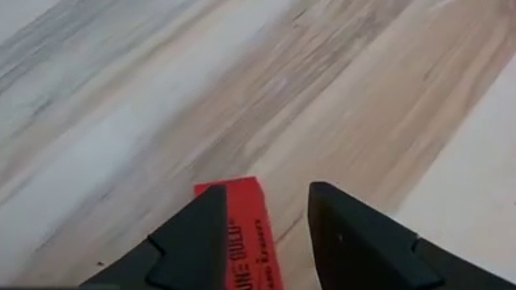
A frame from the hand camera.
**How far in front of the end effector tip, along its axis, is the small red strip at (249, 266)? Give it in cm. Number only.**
0.7

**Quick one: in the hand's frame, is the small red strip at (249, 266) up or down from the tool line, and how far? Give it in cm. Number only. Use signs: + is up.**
-2.4

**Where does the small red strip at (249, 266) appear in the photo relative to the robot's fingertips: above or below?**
below

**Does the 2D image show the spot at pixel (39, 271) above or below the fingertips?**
below

